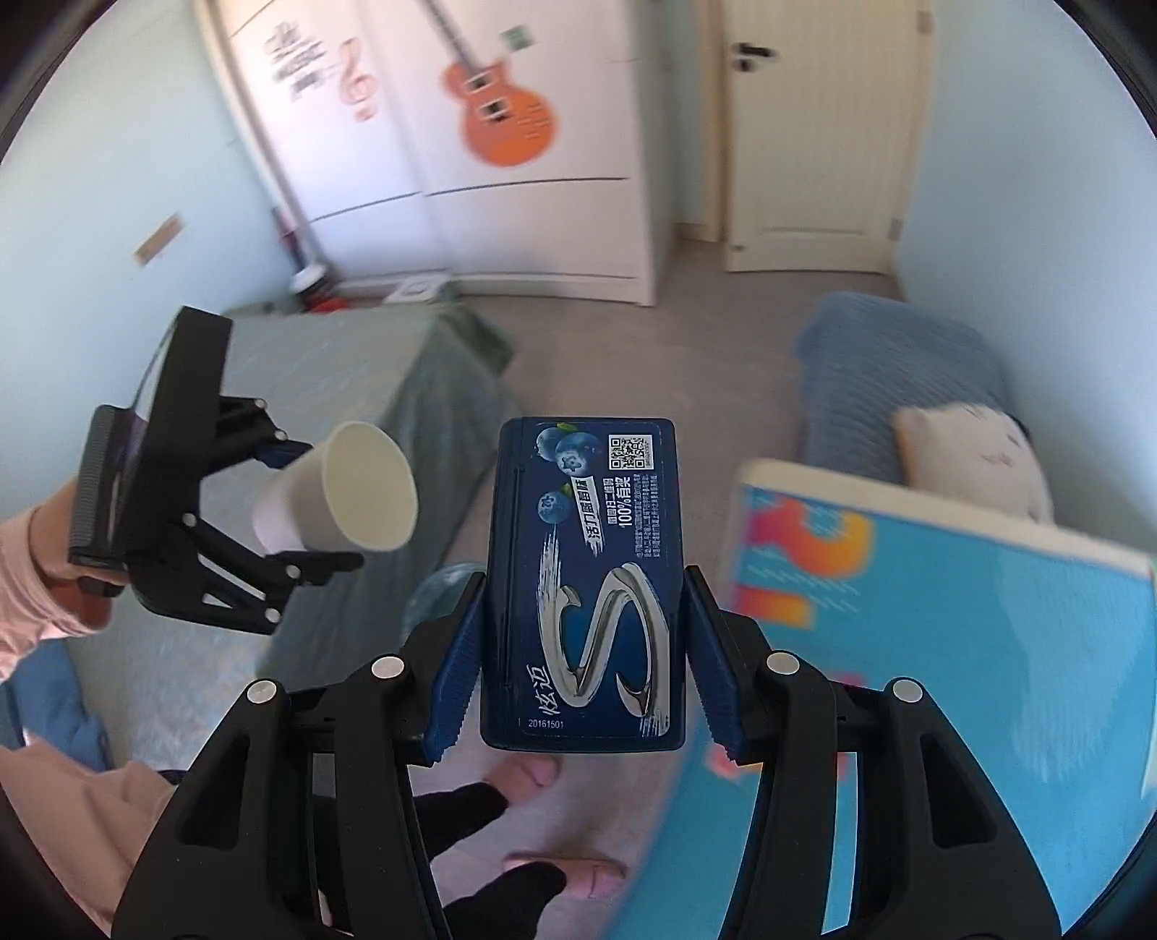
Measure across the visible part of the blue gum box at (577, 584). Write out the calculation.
Real size ~ 4.8 cm
Opposite edges: (487, 584), (680, 586)
Apparent size = sqrt((680 - 487)**2 + (586 - 584)**2) = 193 px
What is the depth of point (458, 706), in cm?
7.9
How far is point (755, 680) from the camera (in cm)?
7.2
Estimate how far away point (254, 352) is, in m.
1.05
